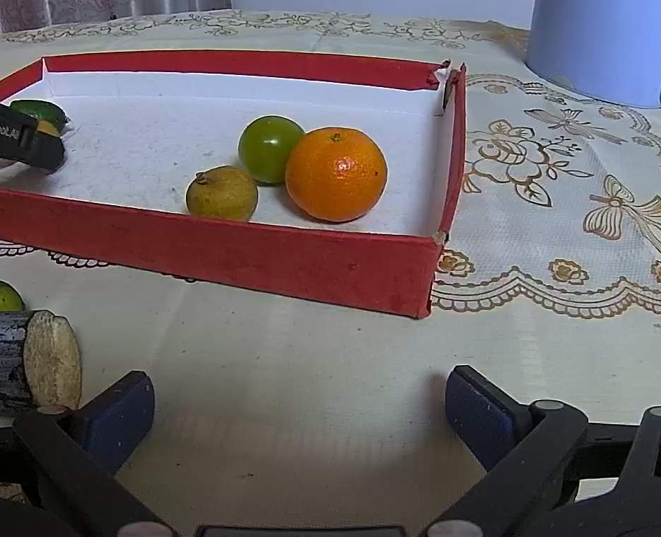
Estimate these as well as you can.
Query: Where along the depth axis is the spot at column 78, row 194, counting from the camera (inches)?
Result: approx. 9.8in
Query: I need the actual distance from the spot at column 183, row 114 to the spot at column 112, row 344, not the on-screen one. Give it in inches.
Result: approx. 7.7in
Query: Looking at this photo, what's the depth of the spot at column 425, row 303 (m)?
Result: approx. 0.183m
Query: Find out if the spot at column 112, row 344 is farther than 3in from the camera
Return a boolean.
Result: true
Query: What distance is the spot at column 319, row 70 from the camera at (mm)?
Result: approx. 322mm
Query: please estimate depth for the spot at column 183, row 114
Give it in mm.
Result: approx. 321mm
